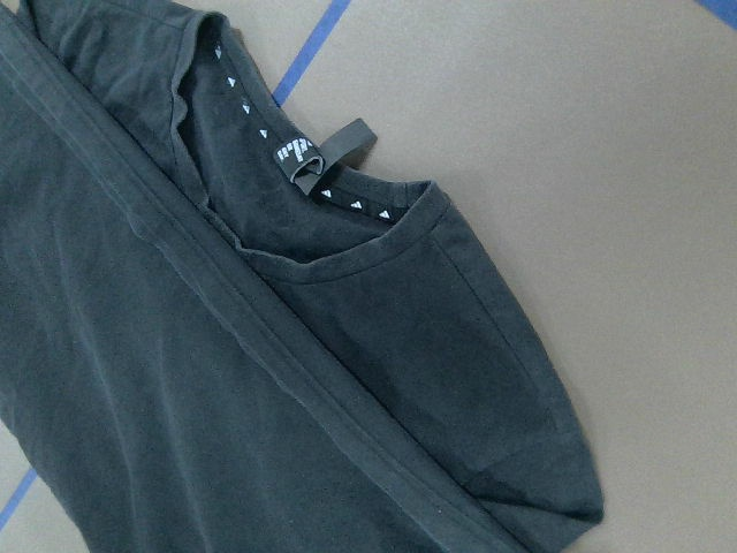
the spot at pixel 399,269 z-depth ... 30.1 cm
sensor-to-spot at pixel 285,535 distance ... 34.7 cm
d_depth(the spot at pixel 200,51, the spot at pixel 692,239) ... 9.1 cm
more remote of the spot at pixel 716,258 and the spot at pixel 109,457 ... the spot at pixel 109,457
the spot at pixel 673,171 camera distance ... 25.3 cm
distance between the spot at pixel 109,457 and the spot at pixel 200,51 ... 30.4 cm
